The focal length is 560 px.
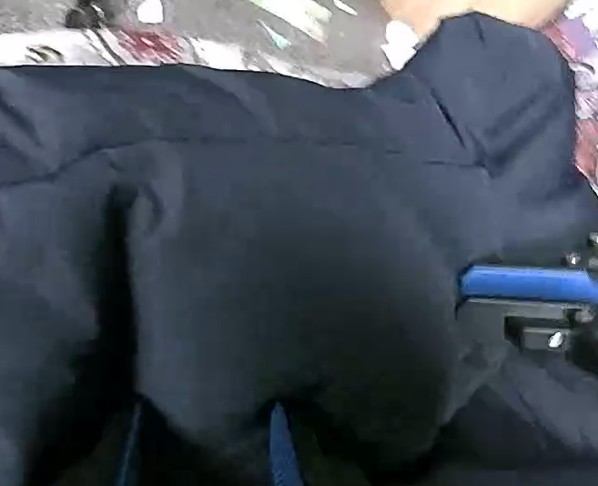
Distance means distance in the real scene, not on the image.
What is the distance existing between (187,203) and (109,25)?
2.760ft

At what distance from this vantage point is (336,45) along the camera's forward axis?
1.16 metres

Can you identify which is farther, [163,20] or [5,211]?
[163,20]

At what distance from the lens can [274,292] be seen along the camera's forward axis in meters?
0.13

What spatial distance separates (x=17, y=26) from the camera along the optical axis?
73.6 centimetres

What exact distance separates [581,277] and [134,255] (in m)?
0.15

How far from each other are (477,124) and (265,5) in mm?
983

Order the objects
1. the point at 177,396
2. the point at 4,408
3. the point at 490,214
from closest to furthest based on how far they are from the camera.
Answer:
1. the point at 4,408
2. the point at 177,396
3. the point at 490,214

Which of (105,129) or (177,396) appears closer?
(177,396)

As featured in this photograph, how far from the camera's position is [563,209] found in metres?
0.24

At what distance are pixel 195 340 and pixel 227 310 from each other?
11 millimetres

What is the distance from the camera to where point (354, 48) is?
1195mm

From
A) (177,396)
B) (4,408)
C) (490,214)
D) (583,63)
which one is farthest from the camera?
(583,63)

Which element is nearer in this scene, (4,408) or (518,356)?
(4,408)

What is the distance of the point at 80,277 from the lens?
0.360 feet

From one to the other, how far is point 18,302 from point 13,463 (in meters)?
0.03

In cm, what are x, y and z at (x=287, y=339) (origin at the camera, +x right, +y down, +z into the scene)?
(-0.3, 2.3, 13.0)

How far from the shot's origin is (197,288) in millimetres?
124

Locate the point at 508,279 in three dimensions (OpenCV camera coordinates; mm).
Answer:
(76, 12, 190)

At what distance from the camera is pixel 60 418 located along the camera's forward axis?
0.315ft

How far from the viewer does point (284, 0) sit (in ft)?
3.75

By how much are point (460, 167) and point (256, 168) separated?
10.7 cm

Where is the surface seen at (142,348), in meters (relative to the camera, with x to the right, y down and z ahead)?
(-0.034, 0.023, 0.115)
